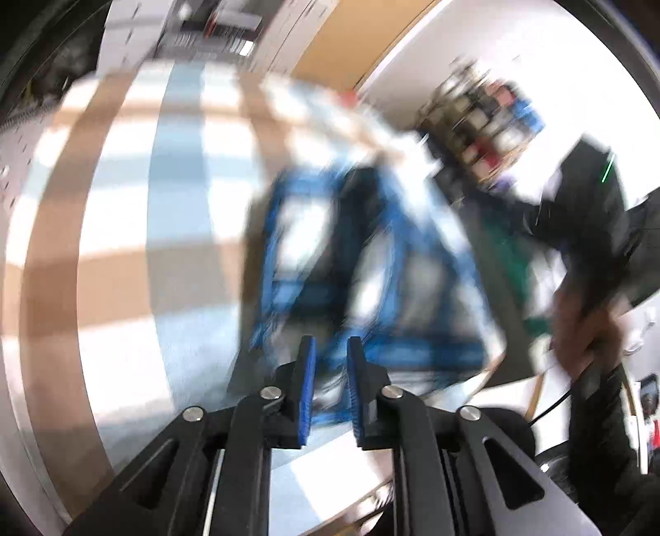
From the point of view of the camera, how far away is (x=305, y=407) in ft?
0.248

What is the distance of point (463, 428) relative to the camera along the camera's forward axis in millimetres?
58

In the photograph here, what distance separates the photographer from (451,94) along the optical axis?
3.377 ft

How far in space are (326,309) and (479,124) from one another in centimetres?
144.2

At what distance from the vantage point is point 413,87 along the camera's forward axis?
1.372 m

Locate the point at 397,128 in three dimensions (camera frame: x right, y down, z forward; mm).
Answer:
(461, -1100, 1567)

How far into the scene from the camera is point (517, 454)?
4.4 centimetres

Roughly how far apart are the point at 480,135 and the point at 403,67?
91.8 cm

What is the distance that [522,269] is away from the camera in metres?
0.417

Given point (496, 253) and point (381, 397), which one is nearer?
point (381, 397)

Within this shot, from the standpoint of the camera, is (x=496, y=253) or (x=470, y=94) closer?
(x=496, y=253)

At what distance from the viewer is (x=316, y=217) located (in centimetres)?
19.0

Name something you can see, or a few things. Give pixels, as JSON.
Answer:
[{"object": "plaid shirt", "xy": [371, 264]}]

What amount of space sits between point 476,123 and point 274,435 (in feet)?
5.041

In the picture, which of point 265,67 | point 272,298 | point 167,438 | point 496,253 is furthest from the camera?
point 265,67

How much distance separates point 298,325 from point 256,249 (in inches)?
3.39

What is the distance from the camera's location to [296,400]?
0.077m

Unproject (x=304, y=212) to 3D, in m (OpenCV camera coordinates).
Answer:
(-0.021, -0.052, 0.185)
